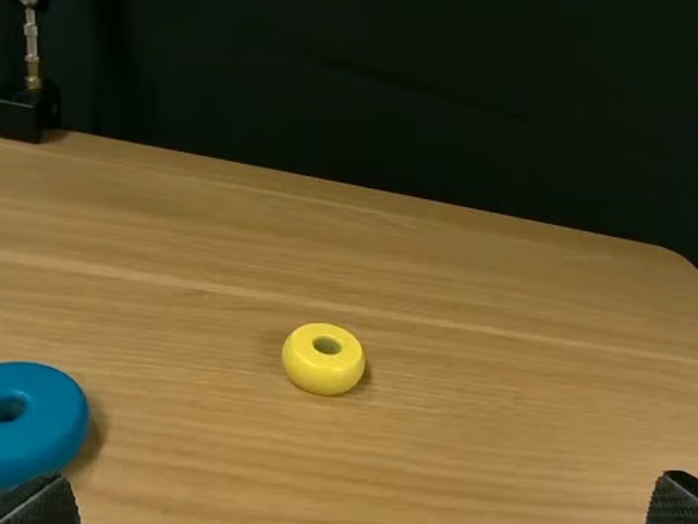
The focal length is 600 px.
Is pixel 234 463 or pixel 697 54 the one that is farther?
pixel 697 54

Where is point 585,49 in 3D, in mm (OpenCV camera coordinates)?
(257, -230, 648)

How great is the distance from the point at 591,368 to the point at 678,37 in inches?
16.79

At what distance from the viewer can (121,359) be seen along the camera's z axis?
0.330 meters

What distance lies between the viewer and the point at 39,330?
0.335 metres

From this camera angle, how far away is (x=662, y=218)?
740 millimetres

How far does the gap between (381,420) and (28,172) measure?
0.362 metres

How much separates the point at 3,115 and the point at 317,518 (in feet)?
1.522

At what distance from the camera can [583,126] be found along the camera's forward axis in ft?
2.252

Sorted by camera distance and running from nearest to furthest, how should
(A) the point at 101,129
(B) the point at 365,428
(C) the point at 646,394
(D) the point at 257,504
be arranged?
(D) the point at 257,504 < (B) the point at 365,428 < (C) the point at 646,394 < (A) the point at 101,129

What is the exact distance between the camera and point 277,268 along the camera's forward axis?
1.473ft

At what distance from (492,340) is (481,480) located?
0.453ft

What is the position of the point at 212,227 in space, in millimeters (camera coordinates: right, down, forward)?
(-110, -27, 481)

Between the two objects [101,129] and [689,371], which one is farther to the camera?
[101,129]

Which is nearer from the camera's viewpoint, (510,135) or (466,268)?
(466,268)

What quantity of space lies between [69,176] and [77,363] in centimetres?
23.7

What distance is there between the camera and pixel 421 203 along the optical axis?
0.625 metres

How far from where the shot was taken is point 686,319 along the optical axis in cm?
53.3

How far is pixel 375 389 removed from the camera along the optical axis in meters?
0.354

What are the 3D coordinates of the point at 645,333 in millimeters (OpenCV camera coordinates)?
(250, 60, 492)

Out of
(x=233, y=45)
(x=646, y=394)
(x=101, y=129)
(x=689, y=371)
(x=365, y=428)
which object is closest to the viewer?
(x=365, y=428)

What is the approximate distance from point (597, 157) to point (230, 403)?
1.847 ft

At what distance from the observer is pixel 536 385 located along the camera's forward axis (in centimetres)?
39.4
